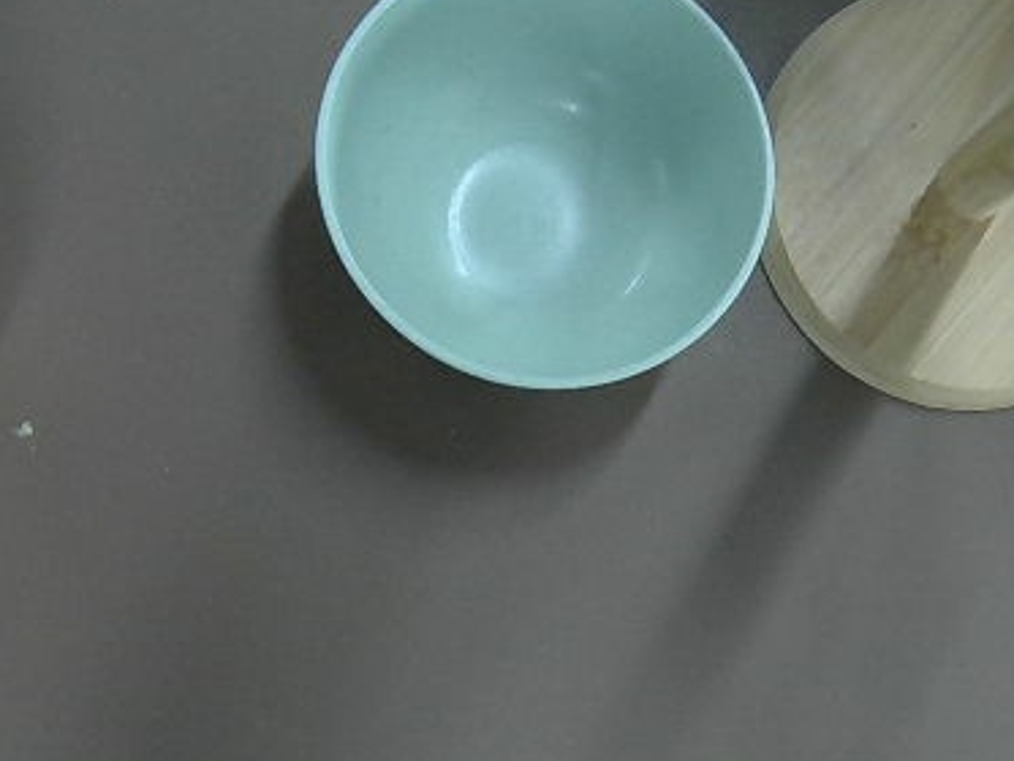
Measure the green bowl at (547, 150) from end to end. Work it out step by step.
Real size ≈ 13.3 cm
Endpoints: (381, 2), (708, 328)
Size in the image = √((708 − 381)² + (328 − 2)²) = 462 px
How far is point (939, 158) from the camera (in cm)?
42.6
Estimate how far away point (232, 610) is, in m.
0.398
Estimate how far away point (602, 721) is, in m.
0.408
